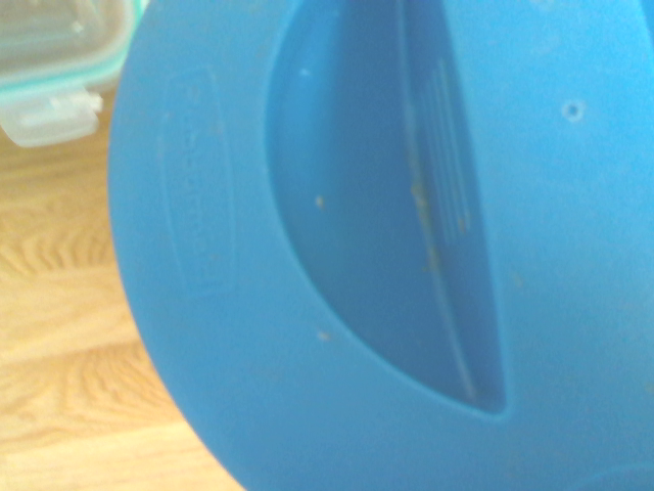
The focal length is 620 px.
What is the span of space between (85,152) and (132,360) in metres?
0.135

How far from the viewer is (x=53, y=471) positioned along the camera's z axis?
1.142ft

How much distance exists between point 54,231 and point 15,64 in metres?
0.100

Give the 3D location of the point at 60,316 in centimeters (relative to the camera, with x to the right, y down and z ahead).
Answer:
(-15.8, 4.5, 36.9)

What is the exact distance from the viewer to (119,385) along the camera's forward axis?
360 mm

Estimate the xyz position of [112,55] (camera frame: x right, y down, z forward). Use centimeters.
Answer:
(-11.7, -10.0, 34.0)

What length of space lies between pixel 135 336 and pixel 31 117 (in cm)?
13.5

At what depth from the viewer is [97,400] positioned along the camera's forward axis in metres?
0.357

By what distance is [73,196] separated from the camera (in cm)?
38.8

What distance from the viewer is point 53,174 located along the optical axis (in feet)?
1.283

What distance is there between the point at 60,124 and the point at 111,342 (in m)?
0.127

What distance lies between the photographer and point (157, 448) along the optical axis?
1.154ft

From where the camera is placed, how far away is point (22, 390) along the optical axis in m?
0.358

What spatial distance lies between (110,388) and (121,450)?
3.5 centimetres

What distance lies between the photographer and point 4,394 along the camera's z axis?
1.174 feet

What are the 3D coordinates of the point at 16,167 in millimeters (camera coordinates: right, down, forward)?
(-195, -45, 391)

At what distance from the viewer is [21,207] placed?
0.385m

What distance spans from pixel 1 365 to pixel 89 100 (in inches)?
6.33
